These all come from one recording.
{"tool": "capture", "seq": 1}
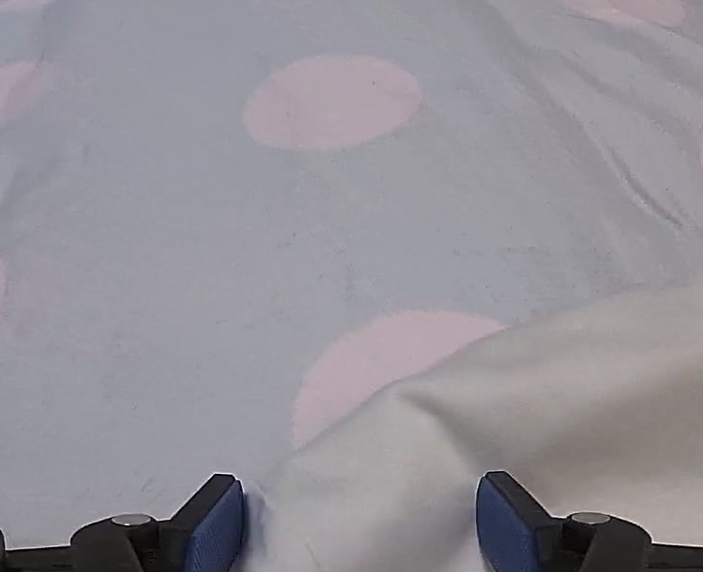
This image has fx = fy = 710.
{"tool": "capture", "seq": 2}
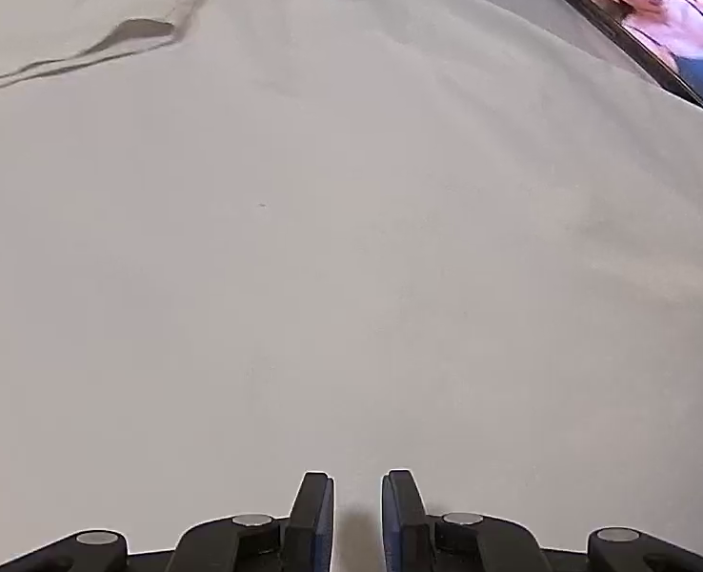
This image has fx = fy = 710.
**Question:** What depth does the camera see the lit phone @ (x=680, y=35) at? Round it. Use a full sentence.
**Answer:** From the viewpoint of this photo, the lit phone @ (x=680, y=35) is 29 centimetres away.

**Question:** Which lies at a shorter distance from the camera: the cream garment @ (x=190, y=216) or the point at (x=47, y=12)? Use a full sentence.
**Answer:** Of the cream garment @ (x=190, y=216) and the point at (x=47, y=12), nearest the camera position is the cream garment @ (x=190, y=216).

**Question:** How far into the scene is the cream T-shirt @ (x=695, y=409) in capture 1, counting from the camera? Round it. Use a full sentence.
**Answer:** The depth at the cream T-shirt @ (x=695, y=409) in capture 1 is 16 centimetres.

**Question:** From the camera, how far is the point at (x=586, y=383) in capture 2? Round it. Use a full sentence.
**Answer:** The distance from the camera to the point at (x=586, y=383) in capture 2 is 21 centimetres.

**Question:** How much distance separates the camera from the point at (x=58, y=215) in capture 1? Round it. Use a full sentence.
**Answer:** The camera is separated from the point at (x=58, y=215) in capture 1 by 26 centimetres.

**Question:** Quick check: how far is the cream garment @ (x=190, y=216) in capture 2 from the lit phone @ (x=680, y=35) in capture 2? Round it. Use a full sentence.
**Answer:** The actual distance between the cream garment @ (x=190, y=216) in capture 2 and the lit phone @ (x=680, y=35) in capture 2 is close to 23 centimetres.

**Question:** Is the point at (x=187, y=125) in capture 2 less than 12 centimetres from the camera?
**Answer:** no

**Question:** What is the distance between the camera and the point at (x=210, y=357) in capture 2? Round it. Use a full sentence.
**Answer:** The distance from the camera to the point at (x=210, y=357) in capture 2 is 22 centimetres.

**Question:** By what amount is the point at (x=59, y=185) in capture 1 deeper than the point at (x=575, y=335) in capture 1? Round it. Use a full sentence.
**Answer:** Along the optical axis, the point at (x=59, y=185) in capture 1 is offset behind the point at (x=575, y=335) in capture 1 by 10 centimetres.

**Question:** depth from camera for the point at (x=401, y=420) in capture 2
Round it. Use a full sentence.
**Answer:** Along the camera's viewing axis, the point at (x=401, y=420) in capture 2 is 20 centimetres out.

